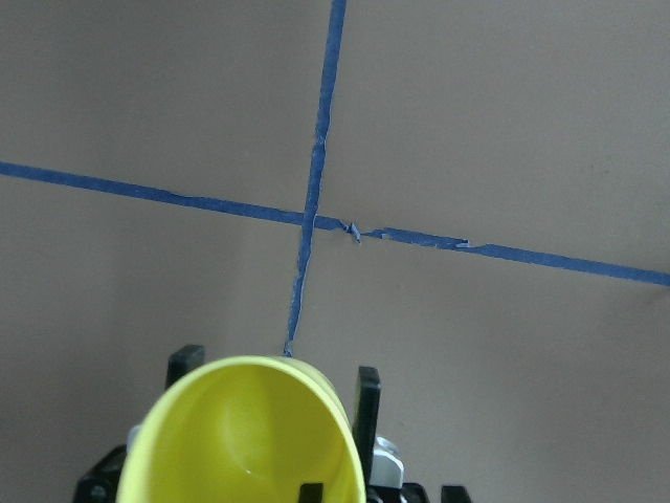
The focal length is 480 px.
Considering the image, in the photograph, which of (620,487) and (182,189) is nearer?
(182,189)

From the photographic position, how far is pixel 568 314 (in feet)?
1.278

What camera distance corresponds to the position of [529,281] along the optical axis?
15.10 inches

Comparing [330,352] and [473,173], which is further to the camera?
[330,352]

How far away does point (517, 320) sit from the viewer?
1.287 ft

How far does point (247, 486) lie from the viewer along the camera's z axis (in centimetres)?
20.0

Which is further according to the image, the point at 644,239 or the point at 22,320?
the point at 22,320

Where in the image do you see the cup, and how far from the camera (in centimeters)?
(245, 440), 20.3 centimeters

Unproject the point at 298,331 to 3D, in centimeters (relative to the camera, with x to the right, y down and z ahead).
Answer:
(-3.1, 6.8, 40.0)

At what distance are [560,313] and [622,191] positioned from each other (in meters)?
0.105

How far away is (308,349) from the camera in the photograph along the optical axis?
40.4 cm

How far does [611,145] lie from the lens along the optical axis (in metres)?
0.355

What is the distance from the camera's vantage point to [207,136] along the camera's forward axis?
1.184 feet

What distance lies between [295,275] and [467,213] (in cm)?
14.2

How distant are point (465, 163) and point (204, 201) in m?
0.200

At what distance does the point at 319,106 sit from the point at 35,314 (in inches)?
11.47

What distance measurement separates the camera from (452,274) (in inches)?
15.09

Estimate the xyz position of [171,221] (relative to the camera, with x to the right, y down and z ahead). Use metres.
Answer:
(-0.129, -0.022, 0.379)
